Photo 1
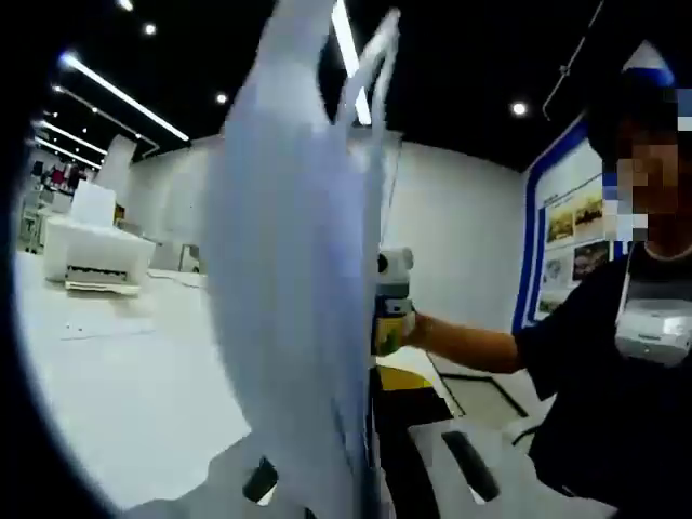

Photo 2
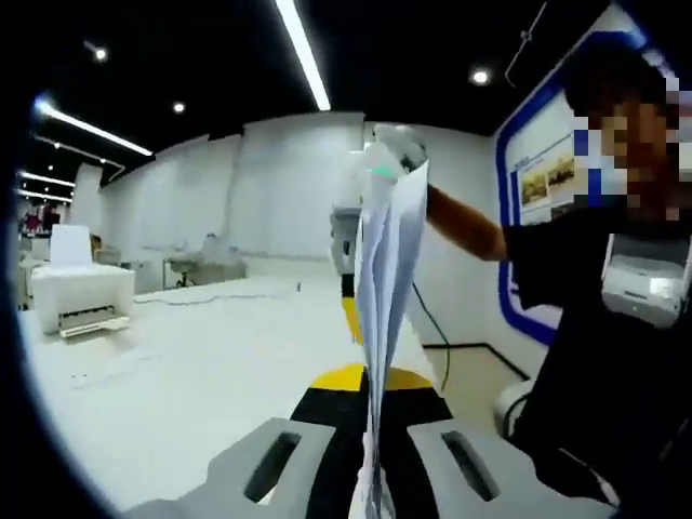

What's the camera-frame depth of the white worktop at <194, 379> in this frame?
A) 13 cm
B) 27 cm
B
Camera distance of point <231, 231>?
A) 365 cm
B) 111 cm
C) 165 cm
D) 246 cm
D
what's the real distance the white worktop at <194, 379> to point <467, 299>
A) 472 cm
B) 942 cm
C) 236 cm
C
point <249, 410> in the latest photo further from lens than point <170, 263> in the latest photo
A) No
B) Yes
A
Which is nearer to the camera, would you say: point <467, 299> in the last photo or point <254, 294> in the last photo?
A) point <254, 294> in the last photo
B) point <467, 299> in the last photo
A
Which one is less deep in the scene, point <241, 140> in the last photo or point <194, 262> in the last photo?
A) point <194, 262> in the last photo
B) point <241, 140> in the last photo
A
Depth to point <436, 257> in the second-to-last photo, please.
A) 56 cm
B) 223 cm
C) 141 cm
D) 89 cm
B
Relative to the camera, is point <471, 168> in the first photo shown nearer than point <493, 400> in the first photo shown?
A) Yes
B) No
B
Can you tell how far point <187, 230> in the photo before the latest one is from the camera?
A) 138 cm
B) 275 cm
B
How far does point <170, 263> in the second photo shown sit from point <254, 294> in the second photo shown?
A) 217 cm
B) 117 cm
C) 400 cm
A
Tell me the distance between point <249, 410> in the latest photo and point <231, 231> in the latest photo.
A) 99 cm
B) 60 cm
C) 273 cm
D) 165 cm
C
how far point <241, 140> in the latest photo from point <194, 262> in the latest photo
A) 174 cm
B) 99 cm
A
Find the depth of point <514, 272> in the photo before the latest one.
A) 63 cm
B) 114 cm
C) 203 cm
C
